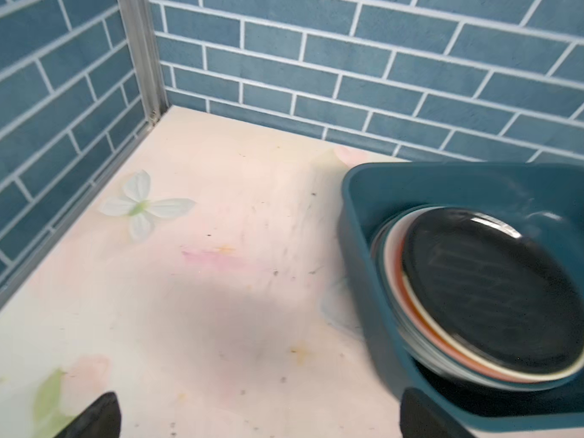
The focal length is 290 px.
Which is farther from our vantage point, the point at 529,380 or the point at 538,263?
the point at 538,263

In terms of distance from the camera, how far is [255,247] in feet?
1.112

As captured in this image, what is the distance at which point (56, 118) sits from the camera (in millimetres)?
332

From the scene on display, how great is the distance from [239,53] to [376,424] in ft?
1.589

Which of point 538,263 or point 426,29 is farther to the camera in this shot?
point 426,29

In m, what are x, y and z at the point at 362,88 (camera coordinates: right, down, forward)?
(0.103, -0.182, 0.462)

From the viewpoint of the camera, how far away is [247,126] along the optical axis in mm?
489

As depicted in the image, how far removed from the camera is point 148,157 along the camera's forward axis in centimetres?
40.9

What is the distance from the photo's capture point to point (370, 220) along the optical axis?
387 millimetres

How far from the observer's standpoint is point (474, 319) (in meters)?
0.262

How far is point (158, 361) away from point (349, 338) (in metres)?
0.184

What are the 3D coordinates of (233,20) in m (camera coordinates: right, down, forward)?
(-0.088, -0.269, 0.427)

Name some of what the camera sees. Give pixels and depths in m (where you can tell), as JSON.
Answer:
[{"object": "plates", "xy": [494, 295], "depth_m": 0.282}, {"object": "bin", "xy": [360, 231]}]

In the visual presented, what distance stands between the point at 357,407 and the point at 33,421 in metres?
0.269

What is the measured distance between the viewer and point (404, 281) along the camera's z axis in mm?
272

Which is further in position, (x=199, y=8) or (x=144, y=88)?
(x=144, y=88)

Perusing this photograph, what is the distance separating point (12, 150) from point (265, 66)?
1.150 feet

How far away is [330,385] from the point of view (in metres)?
0.258
